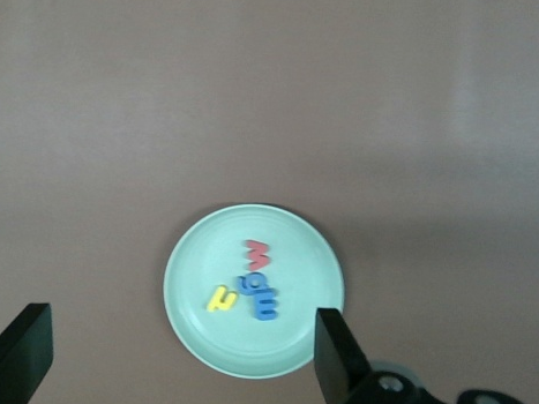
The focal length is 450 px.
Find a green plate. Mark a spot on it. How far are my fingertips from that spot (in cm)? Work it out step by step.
Where the fingertips would meet: pixel (184, 329), depth ≈ 16.4 cm
Green plate: pixel (244, 345), depth ≈ 52.5 cm
Forward = object depth − fingertip depth = 52.5 − 16.4 = 36.1 cm
Right of the fingertips ≈ 4.7 cm
Down from the fingertips ≈ 15.6 cm
Distance = √(forward² + right² + down²) = √(36.1² + 4.7² + 15.6²) = 39.6 cm
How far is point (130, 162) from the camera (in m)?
0.54
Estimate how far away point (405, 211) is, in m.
0.51
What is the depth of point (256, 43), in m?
0.52
